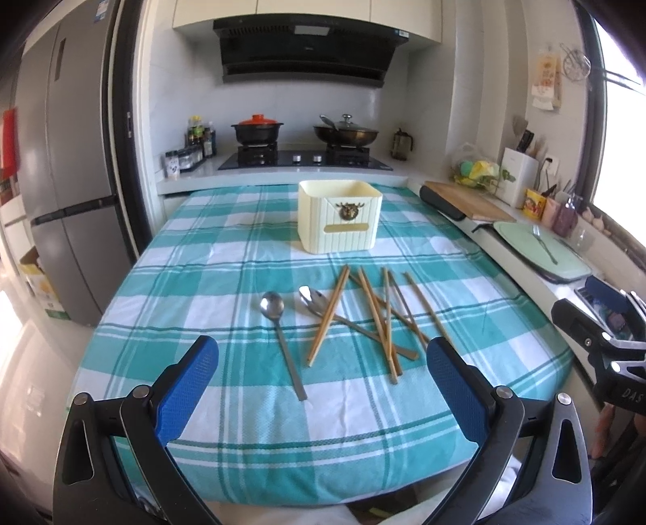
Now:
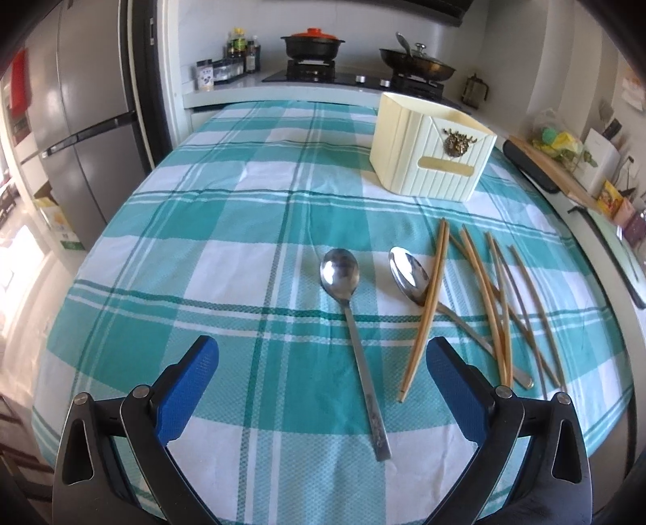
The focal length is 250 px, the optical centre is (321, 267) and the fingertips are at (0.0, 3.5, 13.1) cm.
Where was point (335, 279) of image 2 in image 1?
[268, 308]
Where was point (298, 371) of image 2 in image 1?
[251, 356]
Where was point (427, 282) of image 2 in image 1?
[327, 305]
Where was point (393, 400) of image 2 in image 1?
[305, 367]
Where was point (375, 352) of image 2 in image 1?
[294, 344]
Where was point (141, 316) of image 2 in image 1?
[157, 340]
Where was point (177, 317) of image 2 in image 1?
[181, 337]
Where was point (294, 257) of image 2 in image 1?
[246, 300]
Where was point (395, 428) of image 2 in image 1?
[308, 382]
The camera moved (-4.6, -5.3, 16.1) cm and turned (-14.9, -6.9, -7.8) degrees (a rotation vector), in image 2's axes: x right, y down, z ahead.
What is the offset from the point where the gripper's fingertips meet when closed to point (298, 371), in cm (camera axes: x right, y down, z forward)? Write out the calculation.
Same point in image 1: (251, 356)
Lens distortion: small
Without the rotation = (251, 356) rotated by (14.9, 6.9, 7.8) degrees = (279, 279)
Disparity in y = 279 - 371 = -92 px
Pixels from centre = 279 - 267 = 12 px
Depth = (focal length × move down - pixels from centre × move ahead) / disparity = (250 × (-5.3) - 12 × 16.1) / (-92) = (-1325 - 193.2) / (-92) = -1518.2 / (-92) = 16.5 cm
Right of the camera ≈ -1.6 cm
Down from the camera ≈ 7.3 cm
From the fingertips = (right, down, depth) - fingertips = (-1.6, 7.3, 16.5) - (0.0, 3.5, 13.1) = (-1.6, 3.8, 3.4) cm
Between the fingers? no
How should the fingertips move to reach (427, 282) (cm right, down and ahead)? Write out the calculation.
Same point in image 1: (327, 305)
Lens distortion: too large to triangulate
Estimated depth ≈ 22.0 cm
Right of the camera ≈ 10.0 cm
Down from the camera ≈ 1.5 cm
From the fingertips = (right, down, depth) - fingertips = (10.0, 1.5, 22.0) - (0.0, 3.5, 13.1) = (10.0, -2.0, 8.9) cm
Between the fingers? no
